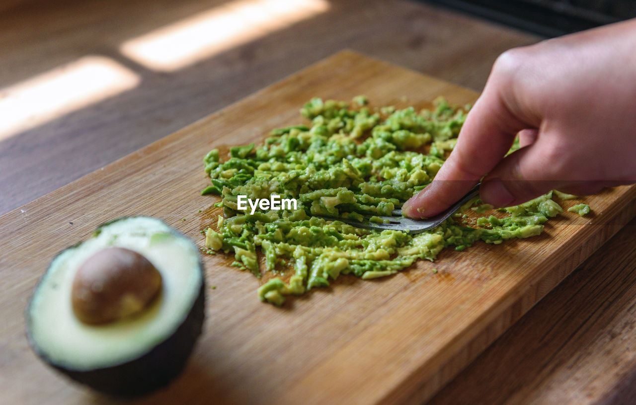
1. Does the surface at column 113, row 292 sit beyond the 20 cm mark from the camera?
Yes.
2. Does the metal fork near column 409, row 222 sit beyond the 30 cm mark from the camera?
Yes.
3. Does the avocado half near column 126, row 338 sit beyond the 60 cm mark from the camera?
No.
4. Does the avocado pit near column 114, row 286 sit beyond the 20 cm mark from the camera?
Yes.
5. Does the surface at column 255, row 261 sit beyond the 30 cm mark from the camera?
Yes.
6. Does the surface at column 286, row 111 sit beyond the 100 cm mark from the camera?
No.
